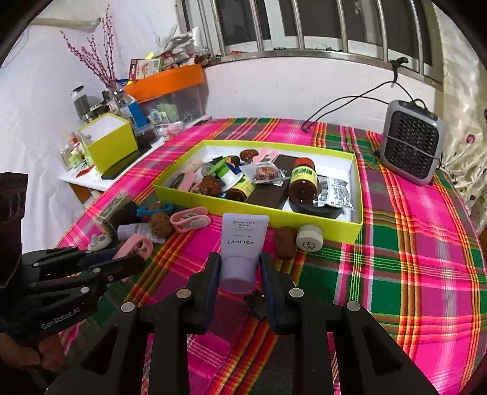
**Shifting my gaze from the pink clip at (185,221) to the white cap at (310,233) in this shot, do my eyes move right or left?**
right

**Would the claim 'the white cap at (310,233) sits to the left of the pink clip at (185,221) from the camera's view' be accurate?**
no

